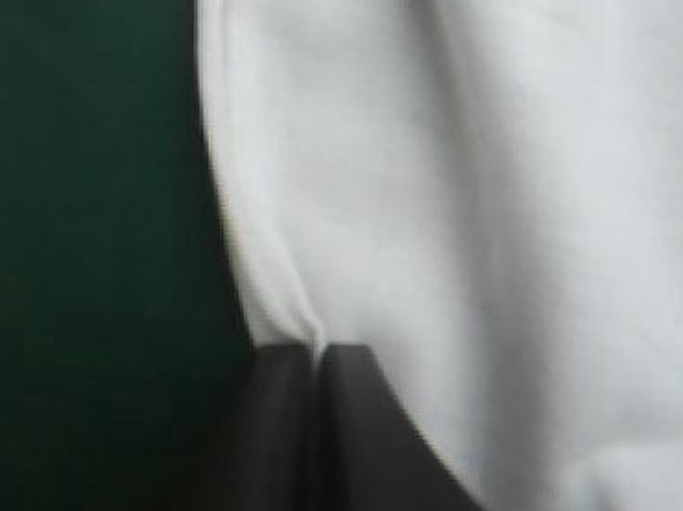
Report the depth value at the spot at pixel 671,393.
Close to 13.0 cm.
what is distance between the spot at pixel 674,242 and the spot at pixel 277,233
About 5.6 cm apart.
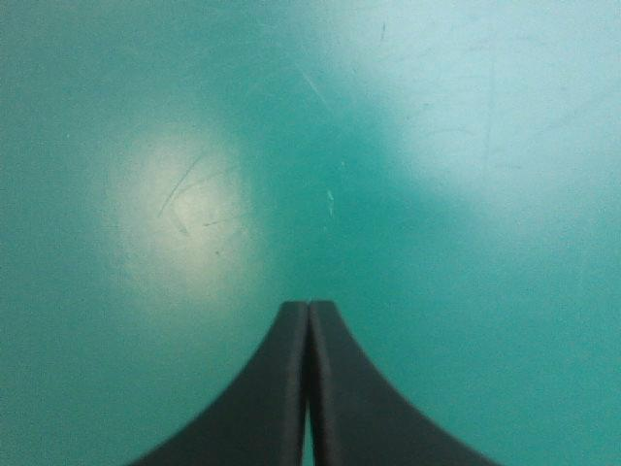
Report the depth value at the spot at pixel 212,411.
Close to 7.2 cm.
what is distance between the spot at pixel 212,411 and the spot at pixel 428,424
About 3.1 cm apart.
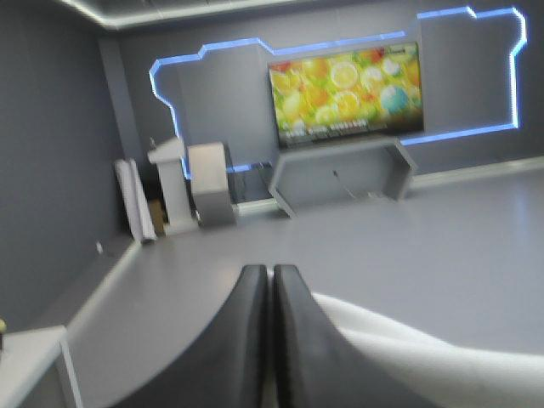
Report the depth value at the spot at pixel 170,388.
Close to 6.2 cm.
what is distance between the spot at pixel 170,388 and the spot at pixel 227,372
About 0.9 cm apart.
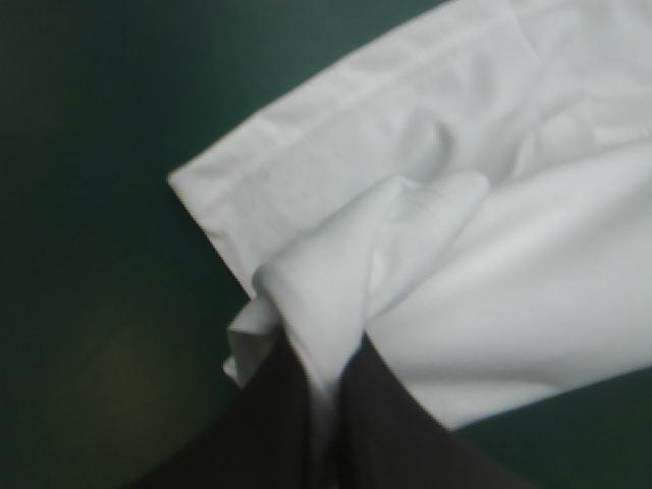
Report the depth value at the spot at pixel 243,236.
Close to 22.0 cm.
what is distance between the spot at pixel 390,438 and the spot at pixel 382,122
About 16.9 cm apart.
